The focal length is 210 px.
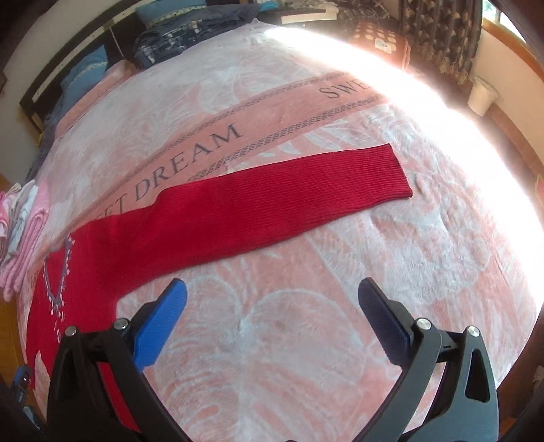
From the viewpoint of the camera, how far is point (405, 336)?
61mm

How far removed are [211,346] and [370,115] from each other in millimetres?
379

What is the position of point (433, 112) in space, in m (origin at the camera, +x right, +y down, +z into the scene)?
(0.302, -0.207, 0.262)

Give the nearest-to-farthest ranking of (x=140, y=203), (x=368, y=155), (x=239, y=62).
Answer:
(x=368, y=155)
(x=140, y=203)
(x=239, y=62)

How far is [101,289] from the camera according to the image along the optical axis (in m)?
0.223

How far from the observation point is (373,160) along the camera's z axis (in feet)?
0.764

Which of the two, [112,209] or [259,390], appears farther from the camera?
[112,209]

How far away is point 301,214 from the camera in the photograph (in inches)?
8.60

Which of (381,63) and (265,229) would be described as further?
(381,63)

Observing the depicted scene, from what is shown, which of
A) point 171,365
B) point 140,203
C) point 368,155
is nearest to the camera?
point 171,365

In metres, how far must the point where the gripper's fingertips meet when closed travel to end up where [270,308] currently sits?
0.074

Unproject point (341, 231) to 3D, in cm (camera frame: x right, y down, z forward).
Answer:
(7.1, 0.8, 20.7)

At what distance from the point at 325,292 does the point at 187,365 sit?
169mm

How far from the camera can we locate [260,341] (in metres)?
0.176

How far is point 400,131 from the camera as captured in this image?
25.1 centimetres

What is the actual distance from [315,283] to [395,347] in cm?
12.7

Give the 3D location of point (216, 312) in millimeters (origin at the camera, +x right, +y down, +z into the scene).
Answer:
(-58, 92, 194)

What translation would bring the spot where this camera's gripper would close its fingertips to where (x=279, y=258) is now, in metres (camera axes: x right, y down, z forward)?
(0.006, 0.000, 0.078)

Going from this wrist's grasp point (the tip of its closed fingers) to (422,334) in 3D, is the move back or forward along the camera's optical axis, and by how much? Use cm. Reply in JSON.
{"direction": "back", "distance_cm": 7.2}

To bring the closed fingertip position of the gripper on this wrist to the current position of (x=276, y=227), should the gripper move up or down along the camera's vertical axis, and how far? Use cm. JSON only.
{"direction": "up", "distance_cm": 3.2}

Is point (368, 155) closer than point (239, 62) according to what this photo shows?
Yes

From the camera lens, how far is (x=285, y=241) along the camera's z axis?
0.699 feet

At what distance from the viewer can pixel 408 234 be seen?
0.627ft

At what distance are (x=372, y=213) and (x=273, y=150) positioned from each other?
15.0 cm

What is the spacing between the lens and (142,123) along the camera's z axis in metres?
0.394

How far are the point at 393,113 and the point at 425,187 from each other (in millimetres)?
151

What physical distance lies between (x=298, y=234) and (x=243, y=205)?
0.070 metres
